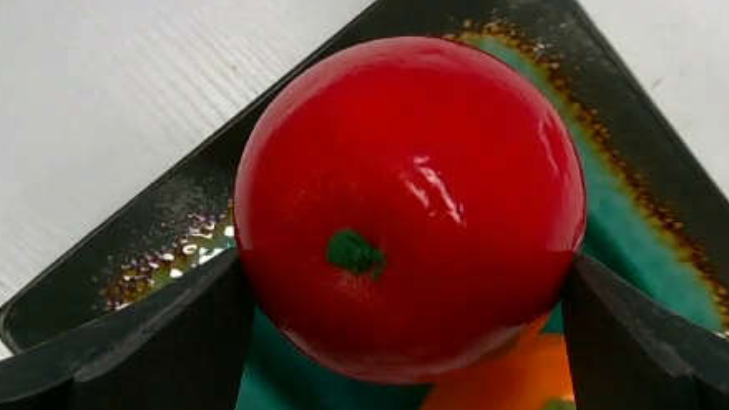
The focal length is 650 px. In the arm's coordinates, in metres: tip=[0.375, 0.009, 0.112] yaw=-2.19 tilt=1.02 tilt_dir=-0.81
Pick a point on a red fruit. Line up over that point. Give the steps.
Red fruit: pixel (412, 208)
Where the gripper would land: (409, 266)
Gap right in the picture ≈ -0.008 m
Gap up in the picture ≈ 0.011 m
Picture right, in the arm's axes = (cos(yaw), sin(yaw)) = (cos(-2.19), sin(-2.19)) = (-0.580, -0.814)
Picture up, in the arm's axes = (-sin(yaw), cos(yaw)) = (0.814, -0.580)
Move = gap right × picture right + gap up × picture up = -0.008 × (-0.580, -0.814) + 0.011 × (0.814, -0.580) = (0.014, 0.000) m
Goal = tip + move = (0.375, 0.009) + (0.014, 0.000) = (0.389, 0.009) m
Length of the move = √(0.014² + 0.000²) = 0.014 m
Lined up already (within 0.02 m)? 0.014 < 0.02, so yes
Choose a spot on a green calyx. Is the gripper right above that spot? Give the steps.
Green calyx: pixel (349, 249)
Where the gripper would land: (409, 266)
Gap right in the picture ≈ -0.019 m
Gap up in the picture ≈ 0.004 m
Picture right, in the arm's axes = (cos(yaw), sin(yaw)) = (cos(-2.19), sin(-2.19)) = (-0.580, -0.814)
Picture up, in the arm's axes = (-sin(yaw), cos(yaw)) = (0.814, -0.580)
Move = gap right × picture right + gap up × picture up = -0.019 × (-0.580, -0.814) + 0.004 × (0.814, -0.580) = (0.014, 0.013) m
Goal = tip + move = (0.375, 0.009) + (0.014, 0.013) = (0.389, 0.022) m
Length of the move = √(0.014² + 0.013²) = 0.019 m
Lined up (within 0.02 m)? 0.019 < 0.02, so yes
